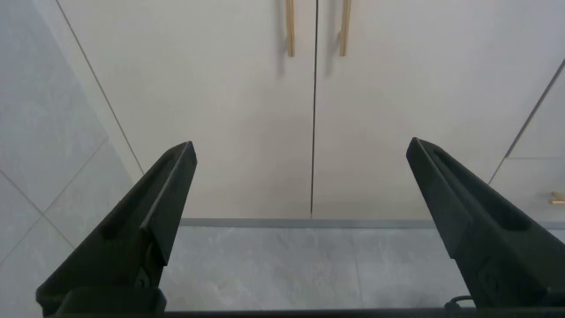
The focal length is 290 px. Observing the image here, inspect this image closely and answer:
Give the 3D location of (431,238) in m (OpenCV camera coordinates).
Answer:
(0.427, 0.219, 0.819)

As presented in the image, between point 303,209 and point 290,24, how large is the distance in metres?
0.455

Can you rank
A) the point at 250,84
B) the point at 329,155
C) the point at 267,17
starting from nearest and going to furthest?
the point at 267,17 → the point at 250,84 → the point at 329,155

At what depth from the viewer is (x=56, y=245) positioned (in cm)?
47.0

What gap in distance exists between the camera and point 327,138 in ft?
1.865

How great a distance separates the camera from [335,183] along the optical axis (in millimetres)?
657

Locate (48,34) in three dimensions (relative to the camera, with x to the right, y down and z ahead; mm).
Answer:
(-362, -199, 445)

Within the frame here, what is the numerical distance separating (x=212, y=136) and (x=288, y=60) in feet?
0.713

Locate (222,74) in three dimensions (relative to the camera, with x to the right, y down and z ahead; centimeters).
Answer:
(-9.8, -14.7, 48.3)

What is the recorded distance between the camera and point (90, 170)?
1.782 ft

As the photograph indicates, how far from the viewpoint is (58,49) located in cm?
46.3

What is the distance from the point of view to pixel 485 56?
1.466 feet

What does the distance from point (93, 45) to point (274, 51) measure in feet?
0.958

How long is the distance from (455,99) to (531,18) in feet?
0.466

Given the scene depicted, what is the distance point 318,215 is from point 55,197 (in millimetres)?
546

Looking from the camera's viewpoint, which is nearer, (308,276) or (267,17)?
(267,17)

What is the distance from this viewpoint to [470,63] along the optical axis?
0.454m

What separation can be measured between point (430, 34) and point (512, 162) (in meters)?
0.364

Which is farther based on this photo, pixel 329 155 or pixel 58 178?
pixel 329 155

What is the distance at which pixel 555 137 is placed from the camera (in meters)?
0.553

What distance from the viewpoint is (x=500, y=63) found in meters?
0.453

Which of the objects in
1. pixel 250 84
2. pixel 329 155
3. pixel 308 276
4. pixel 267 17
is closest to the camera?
pixel 267 17
